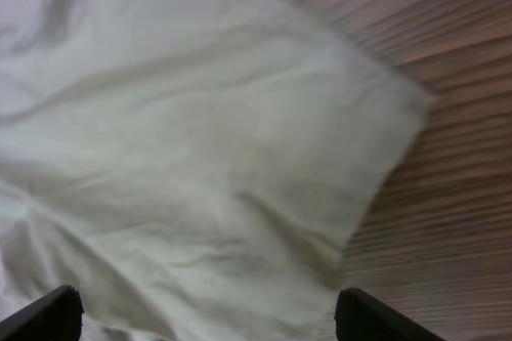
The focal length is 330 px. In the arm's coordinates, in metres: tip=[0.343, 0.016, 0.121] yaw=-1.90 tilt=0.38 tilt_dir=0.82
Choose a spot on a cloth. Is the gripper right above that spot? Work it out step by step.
Cloth: pixel (145, 146)
Going straight down, the gripper lands at: (279, 184)
Gap right in the picture: about -0.097 m
Gap up in the picture: about 0.019 m
Picture right, in the arm's axes = (cos(yaw), sin(yaw)) = (cos(-1.90), sin(-1.90)) = (-0.323, -0.946)
Picture up, in the arm's axes = (-sin(yaw), cos(yaw)) = (0.946, -0.323)
Move = gap right * picture right + gap up * picture up = -0.097 * (-0.323, -0.946) + 0.019 * (0.946, -0.323) = (0.049, 0.086) m
Target = tip + move = (0.343, 0.016) + (0.049, 0.086) = (0.392, 0.102) m
Distance to move = sqrt(0.049^2 + 0.086^2) = 0.099 m
Lined up (within 0.02 m)? 0.099 >= 0.02, so no
